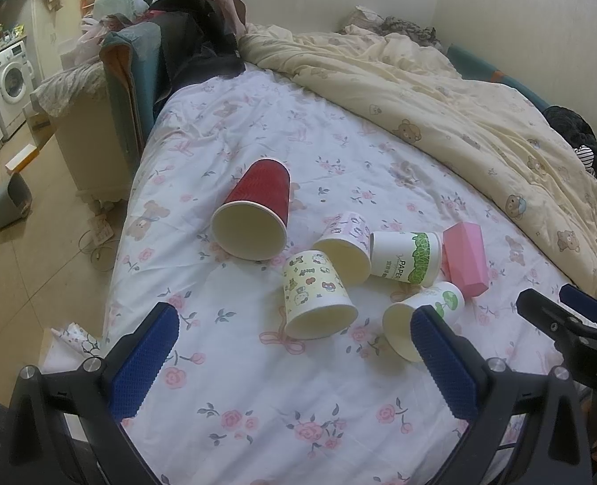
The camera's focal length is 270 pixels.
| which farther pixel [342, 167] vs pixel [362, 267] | Pixel [342, 167] |
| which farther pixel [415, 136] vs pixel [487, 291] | Pixel [415, 136] |
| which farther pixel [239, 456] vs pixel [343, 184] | Pixel [343, 184] |
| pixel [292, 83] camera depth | 70.2cm |
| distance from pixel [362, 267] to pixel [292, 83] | 64.9cm |
